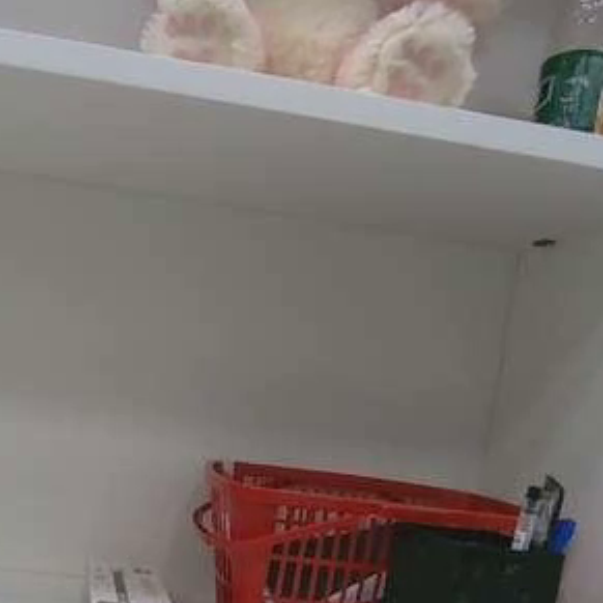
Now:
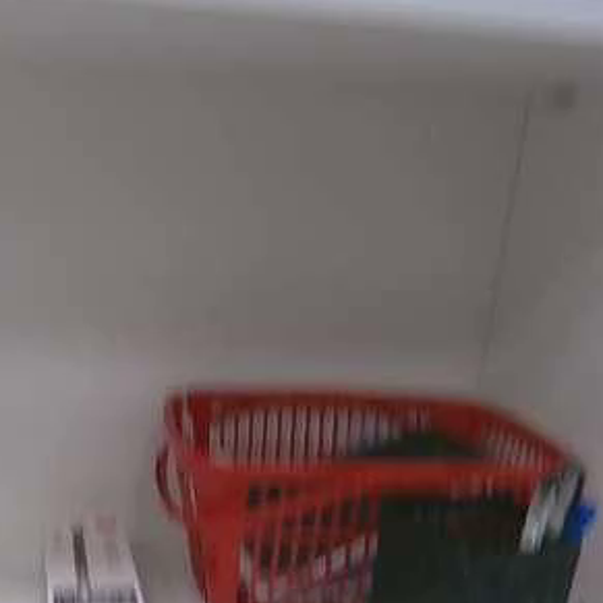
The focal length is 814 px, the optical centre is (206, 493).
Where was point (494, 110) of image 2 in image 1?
[490, 256]
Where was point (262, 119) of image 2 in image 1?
[301, 246]
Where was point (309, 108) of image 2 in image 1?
[340, 241]
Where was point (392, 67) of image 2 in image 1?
[408, 201]
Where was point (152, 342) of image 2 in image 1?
[195, 420]
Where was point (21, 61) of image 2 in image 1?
[114, 186]
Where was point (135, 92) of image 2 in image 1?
[201, 217]
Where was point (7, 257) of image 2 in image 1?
[81, 337]
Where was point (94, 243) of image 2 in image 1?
[155, 332]
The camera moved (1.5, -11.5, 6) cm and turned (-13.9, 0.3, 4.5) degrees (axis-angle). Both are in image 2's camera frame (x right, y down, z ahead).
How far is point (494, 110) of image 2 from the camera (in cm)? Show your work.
Match in image 1: (490, 256)
Lens distortion: small
Corrected for the turn = (490, 256) rotated by (13.9, -0.3, -4.5) degrees = (487, -4)
Disparity in y = -4 - 110 = -114 px
Pixels from centre = -4 - 493 = -497 px
Depth = (focal length * move down - pixels from centre * move ahead) / disparity = (814 * (-11.5) - (-497) * 6) / (-114) = (-9361 - (-2982)) / (-114) = -6379 / (-114) = 56.0 cm
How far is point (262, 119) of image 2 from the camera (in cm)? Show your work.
Match in image 1: (301, 246)
Lens distortion: small
Corrected for the turn = (301, 246) rotated by (13.9, -0.3, -4.5) degrees = (277, 1)
Disparity in y = 1 - 119 = -118 px
Pixels from centre = 1 - 493 = -492 px
Depth = (focal length * move down - pixels from centre * move ahead) / disparity = (814 * (-11.5) - (-492) * 6) / (-118) = (-9361 - (-2952)) / (-118) = -6409 / (-118) = 54.3 cm
